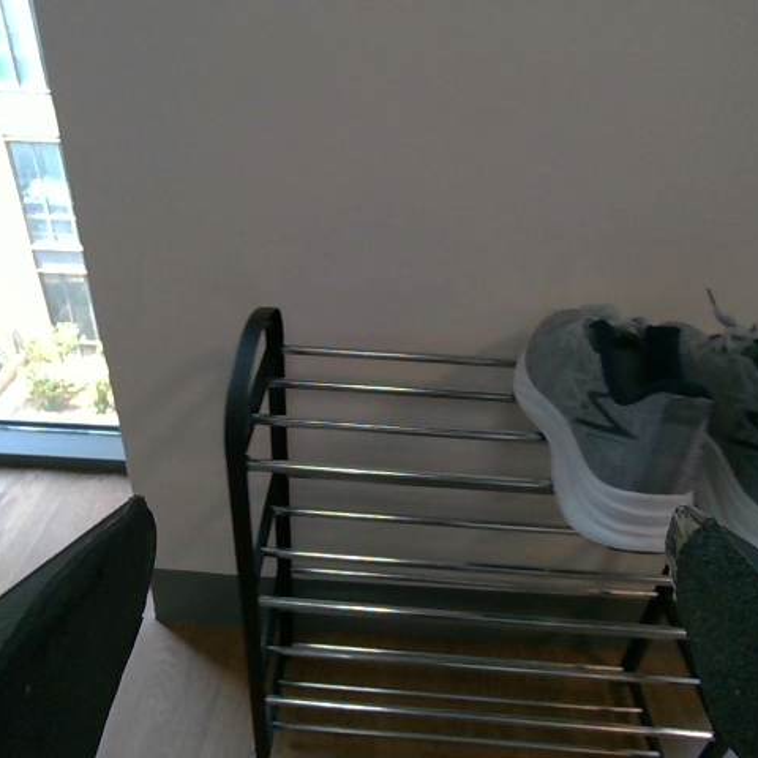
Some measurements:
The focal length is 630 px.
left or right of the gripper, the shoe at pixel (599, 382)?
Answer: Relative to the gripper, the shoe at pixel (599, 382) is on the right.
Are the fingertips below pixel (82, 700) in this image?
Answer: No.
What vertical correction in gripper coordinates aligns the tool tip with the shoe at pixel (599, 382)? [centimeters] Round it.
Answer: For the arm to point straight at the shoe at pixel (599, 382), its up/down shift in the tool frame is 11 centimeters down.
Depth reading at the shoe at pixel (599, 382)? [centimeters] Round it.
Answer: The distance from the camera to the shoe at pixel (599, 382) is 37 centimeters.
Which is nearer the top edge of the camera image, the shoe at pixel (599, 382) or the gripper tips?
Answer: The shoe at pixel (599, 382) is nearer the top of the camera image than the gripper tips.
